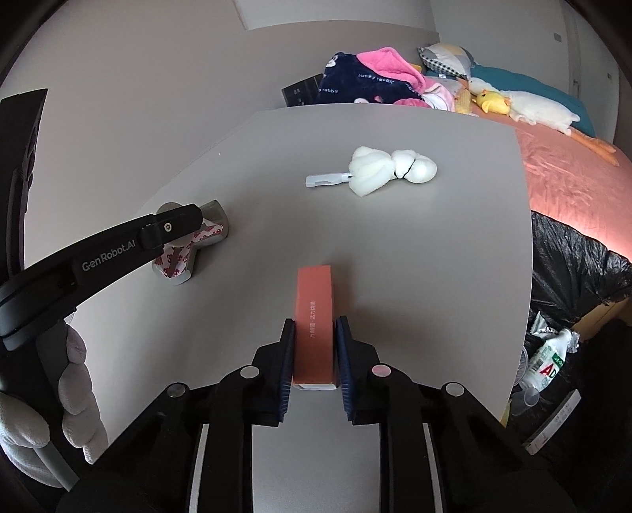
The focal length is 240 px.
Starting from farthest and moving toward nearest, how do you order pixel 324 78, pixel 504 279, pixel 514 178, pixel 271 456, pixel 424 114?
pixel 324 78 > pixel 424 114 > pixel 514 178 > pixel 504 279 > pixel 271 456

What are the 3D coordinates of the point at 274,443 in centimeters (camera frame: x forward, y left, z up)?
(9.8, 2.1, -9.0)

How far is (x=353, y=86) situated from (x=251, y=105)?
236 millimetres

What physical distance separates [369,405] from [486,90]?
1566 millimetres

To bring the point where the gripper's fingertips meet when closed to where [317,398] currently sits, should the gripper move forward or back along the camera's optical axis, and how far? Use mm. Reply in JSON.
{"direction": "back", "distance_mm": 20}

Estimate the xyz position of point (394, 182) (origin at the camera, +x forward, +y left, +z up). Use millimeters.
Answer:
(193, -67, 72)

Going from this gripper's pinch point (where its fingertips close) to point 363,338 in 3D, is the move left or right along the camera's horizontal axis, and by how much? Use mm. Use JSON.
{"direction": "right", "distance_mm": 24}

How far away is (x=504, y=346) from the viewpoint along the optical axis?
96 millimetres

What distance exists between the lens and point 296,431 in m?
0.100

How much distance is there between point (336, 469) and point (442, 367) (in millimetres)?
72

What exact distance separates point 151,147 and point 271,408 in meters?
0.429

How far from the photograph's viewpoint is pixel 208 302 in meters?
0.164

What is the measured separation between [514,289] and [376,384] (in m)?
0.112

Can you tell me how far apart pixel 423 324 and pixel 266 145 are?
0.317 meters

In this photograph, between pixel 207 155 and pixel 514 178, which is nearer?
pixel 514 178

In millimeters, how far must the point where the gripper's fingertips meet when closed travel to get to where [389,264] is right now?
61

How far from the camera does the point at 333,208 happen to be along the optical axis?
0.191 meters

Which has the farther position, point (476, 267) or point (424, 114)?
point (424, 114)

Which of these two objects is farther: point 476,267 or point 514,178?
point 514,178

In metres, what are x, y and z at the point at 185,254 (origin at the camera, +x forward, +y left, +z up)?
(0.186, 0.112, 0.010)

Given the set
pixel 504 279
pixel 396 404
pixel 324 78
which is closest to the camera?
pixel 396 404

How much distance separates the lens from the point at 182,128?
332 millimetres

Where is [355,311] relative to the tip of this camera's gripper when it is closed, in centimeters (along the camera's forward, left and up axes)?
(0.4, -2.1, 1.1)

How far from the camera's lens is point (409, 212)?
16.9cm

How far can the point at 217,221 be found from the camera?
196mm

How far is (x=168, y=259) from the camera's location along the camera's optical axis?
0.178m

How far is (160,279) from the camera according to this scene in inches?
7.71
